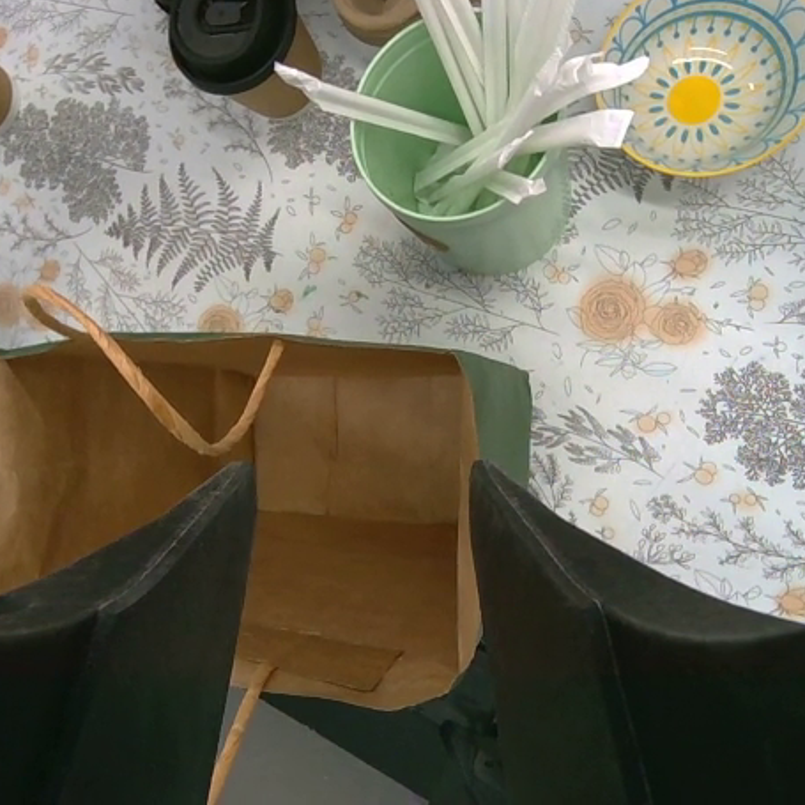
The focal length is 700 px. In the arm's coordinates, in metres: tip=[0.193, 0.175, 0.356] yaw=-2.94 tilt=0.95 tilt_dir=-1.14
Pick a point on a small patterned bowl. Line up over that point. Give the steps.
Small patterned bowl: at (733, 39)
Spot straight below the gripper: (521, 434)
Gap right in the image ≈ 0.133 m
Gap up in the image ≈ 0.243 m
Image right, in the arm's axes = (cos(yaw), sin(yaw)) = (cos(-2.94), sin(-2.94)) = (-0.980, -0.200)
Image up, in the arm's axes = (-sin(yaw), cos(yaw)) = (0.200, -0.980)
Move = gap right * image right + gap up * image up = 0.133 * (-0.980, -0.200) + 0.243 * (0.200, -0.980) = (-0.082, -0.265) m
New position = tip + move = (0.193, 0.175) + (-0.082, -0.265) = (0.111, -0.090) m
Length of the move = sqrt((-0.082)^2 + (-0.265)^2) = 0.277 m
Already lined up (within 0.02 m)? 0.277 >= 0.02, so no
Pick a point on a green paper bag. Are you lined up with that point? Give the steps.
Green paper bag: at (73, 441)
Spot straight below the gripper: (521, 434)
Gap right in the image ≈ -0.199 m
Gap up in the image ≈ 0.000 m
Image right, in the arm's axes = (cos(yaw), sin(yaw)) = (cos(-2.94), sin(-2.94)) = (-0.980, -0.200)
Image up, in the arm's axes = (-sin(yaw), cos(yaw)) = (0.200, -0.980)
Move = gap right * image right + gap up * image up = -0.199 * (-0.980, -0.200) + 0.000 * (0.200, -0.980) = (0.195, 0.040) m
New position = tip + move = (0.193, 0.175) + (0.195, 0.040) = (0.388, 0.215) m
Length of the move = sqrt(0.195^2 + 0.040^2) = 0.199 m
Lined up (within 0.02 m)? 0.199 >= 0.02, so no
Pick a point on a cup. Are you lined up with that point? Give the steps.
Cup: at (234, 18)
Spot straight below the gripper: (521, 434)
Gap right in the image ≈ -0.161 m
Gap up in the image ≈ 0.261 m
Image right, in the arm's axes = (cos(yaw), sin(yaw)) = (cos(-2.94), sin(-2.94)) = (-0.980, -0.200)
Image up, in the arm's axes = (-sin(yaw), cos(yaw)) = (0.200, -0.980)
Move = gap right * image right + gap up * image up = -0.161 * (-0.980, -0.200) + 0.261 * (0.200, -0.980) = (0.210, -0.224) m
New position = tip + move = (0.193, 0.175) + (0.210, -0.224) = (0.403, -0.049) m
Length of the move = sqrt(0.210^2 + (-0.224)^2) = 0.307 m
Lined up (within 0.02 m)? 0.307 >= 0.02, so no
